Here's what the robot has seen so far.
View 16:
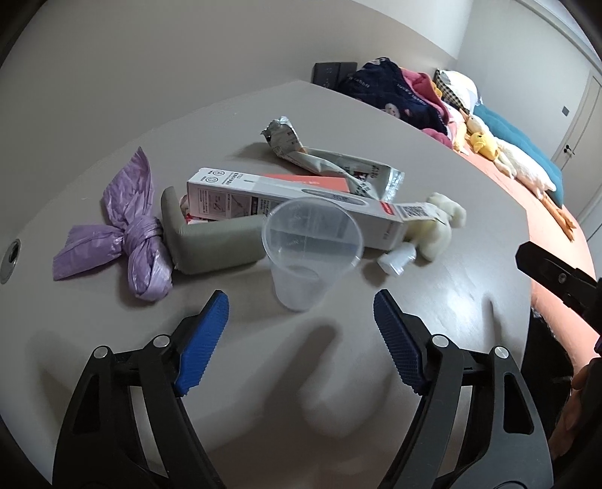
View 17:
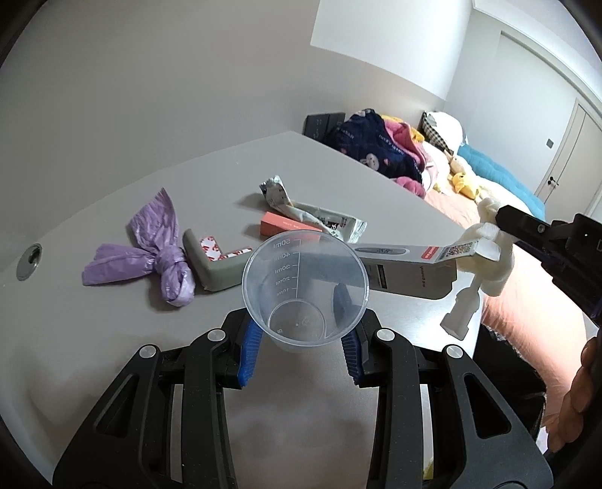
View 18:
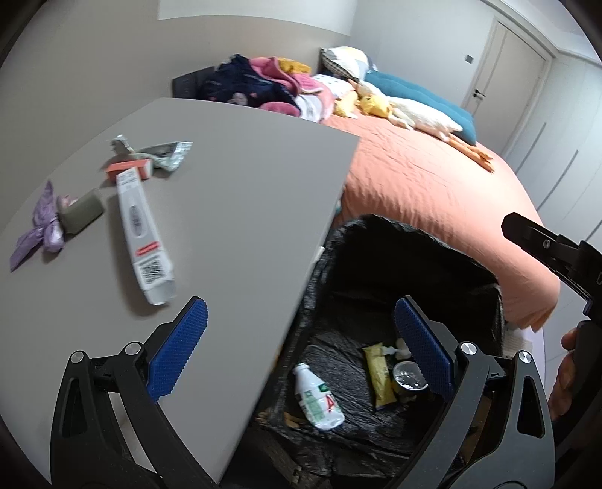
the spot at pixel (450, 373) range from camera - 5.7 centimeters.
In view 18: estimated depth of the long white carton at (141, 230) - 16.3 centimeters.
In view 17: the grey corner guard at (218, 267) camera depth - 18.0 centimeters.
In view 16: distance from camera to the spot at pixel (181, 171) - 19.7 centimeters.
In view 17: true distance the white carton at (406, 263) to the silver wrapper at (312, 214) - 18.1 centimeters.
